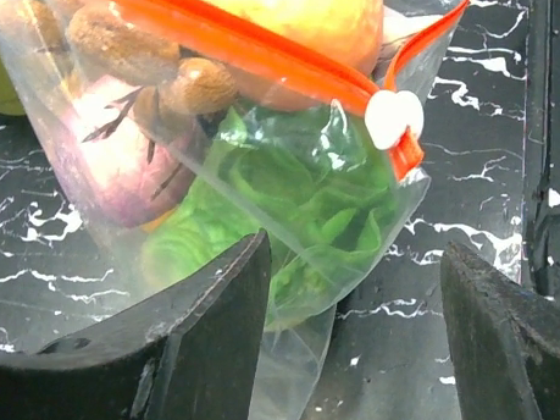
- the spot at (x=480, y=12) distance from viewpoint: 0.419 m
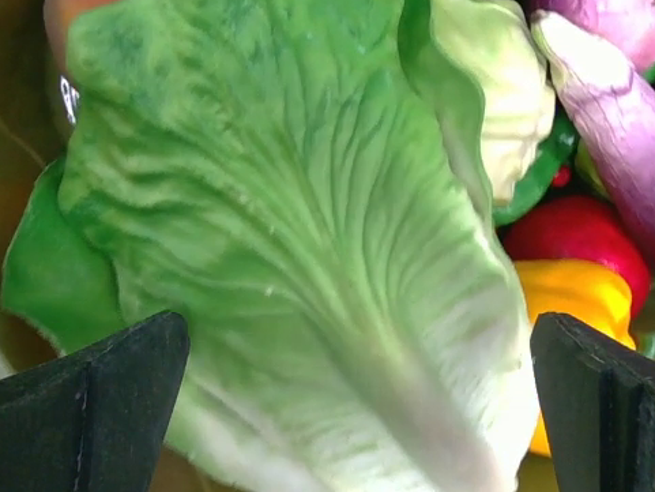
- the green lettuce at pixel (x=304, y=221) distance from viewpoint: 0.140 m
